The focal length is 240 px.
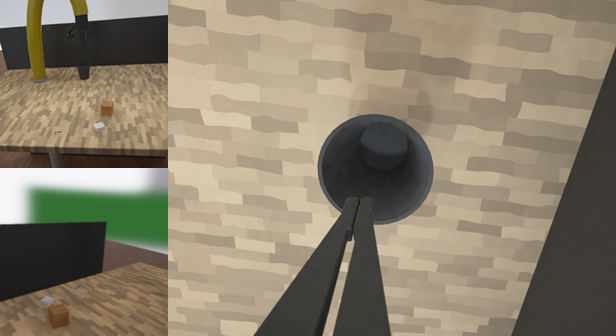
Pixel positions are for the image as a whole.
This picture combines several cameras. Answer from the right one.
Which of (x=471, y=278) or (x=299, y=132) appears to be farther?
(x=471, y=278)

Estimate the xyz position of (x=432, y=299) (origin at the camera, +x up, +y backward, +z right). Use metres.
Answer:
(-0.167, -0.300, 0.051)

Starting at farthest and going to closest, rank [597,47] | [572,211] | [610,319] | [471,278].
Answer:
[471,278], [572,211], [597,47], [610,319]

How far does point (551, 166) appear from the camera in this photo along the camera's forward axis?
244 millimetres

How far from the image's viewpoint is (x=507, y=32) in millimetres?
210

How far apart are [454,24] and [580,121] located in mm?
154

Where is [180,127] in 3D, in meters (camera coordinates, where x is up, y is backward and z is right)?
(0.042, -0.244, -0.219)

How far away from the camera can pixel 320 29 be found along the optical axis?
214 mm

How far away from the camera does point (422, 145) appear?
0.153 metres

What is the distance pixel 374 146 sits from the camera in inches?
9.44

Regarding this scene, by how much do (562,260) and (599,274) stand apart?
4.2cm

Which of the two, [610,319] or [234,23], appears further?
[234,23]

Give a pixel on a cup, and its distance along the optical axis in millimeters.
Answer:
(376, 166), 246 millimeters

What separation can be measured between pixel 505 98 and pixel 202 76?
29.2 cm

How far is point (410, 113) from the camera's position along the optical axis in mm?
233

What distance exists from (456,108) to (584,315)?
21.7 centimetres

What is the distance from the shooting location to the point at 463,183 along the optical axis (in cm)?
25.3

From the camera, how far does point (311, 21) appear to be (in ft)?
0.695
